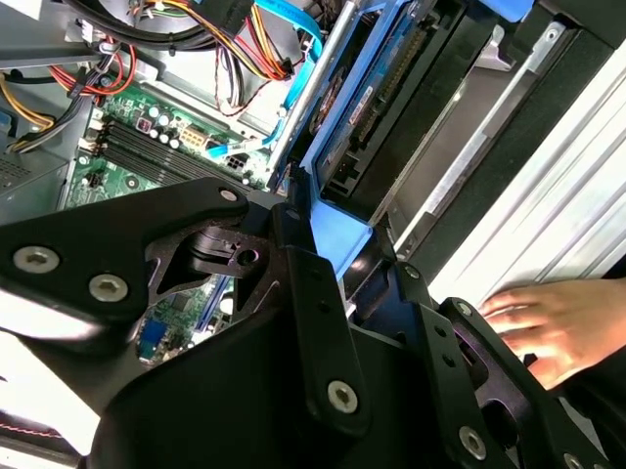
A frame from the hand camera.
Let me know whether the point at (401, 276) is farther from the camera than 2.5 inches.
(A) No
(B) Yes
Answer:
B
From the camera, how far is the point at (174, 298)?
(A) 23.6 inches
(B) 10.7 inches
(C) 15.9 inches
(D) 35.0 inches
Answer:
C
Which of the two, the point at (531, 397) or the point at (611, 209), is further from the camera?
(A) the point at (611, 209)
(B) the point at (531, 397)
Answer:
A
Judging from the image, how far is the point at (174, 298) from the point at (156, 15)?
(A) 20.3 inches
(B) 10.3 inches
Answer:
B
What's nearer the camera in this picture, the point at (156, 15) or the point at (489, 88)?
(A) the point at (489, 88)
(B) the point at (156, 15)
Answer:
A
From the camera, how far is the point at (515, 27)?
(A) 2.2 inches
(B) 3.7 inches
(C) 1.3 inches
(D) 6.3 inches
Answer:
D
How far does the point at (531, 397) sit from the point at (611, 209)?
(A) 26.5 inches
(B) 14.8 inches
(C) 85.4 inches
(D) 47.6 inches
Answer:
B
